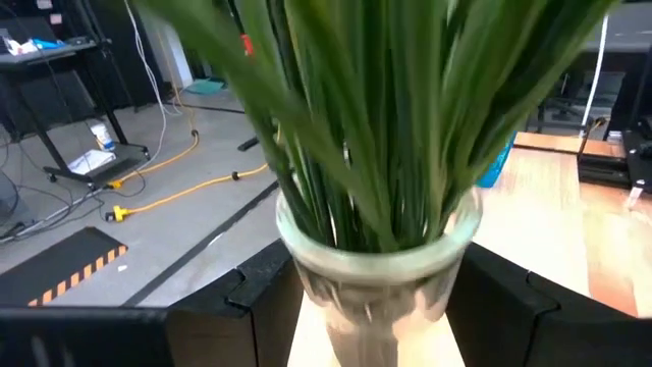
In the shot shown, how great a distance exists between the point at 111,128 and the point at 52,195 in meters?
0.933

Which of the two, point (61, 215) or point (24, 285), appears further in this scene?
point (61, 215)

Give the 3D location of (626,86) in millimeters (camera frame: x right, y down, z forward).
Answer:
(603, -203, 663)

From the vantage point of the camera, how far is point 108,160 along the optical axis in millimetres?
2653

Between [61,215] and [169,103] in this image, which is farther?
[169,103]

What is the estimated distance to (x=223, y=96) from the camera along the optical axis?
13.735ft

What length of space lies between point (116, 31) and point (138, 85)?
553 mm

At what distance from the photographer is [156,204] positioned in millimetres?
2292

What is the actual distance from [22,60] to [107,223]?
1213 mm

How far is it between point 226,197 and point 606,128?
81.27 inches

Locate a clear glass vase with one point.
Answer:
(377, 259)

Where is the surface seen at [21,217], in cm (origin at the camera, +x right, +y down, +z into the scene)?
(-214.3, 21.8, 227.7)

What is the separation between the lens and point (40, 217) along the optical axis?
2.275 m

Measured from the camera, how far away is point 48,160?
9.514ft

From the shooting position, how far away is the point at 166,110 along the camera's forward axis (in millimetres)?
3916

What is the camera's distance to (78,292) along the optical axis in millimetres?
1670

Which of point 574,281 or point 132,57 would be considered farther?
point 132,57

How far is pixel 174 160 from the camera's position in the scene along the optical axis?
2.835m
